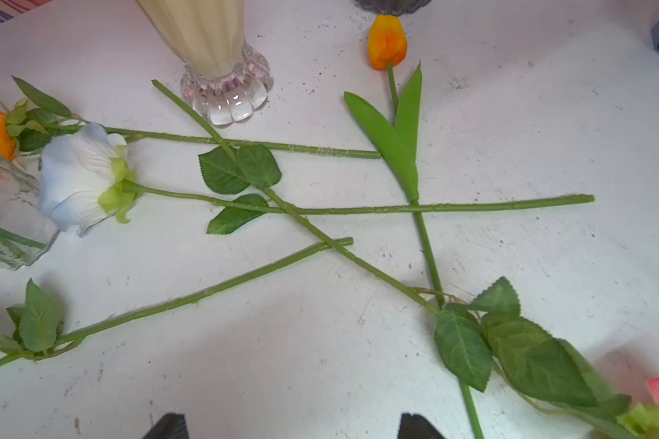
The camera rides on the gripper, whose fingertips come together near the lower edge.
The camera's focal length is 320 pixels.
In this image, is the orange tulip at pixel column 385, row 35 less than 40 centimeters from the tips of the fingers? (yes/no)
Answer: yes
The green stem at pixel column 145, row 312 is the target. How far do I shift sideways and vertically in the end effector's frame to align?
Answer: 11.2 centimeters to the left, 6.5 centimeters down
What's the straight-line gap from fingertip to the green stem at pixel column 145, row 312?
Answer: 19.2 centimeters
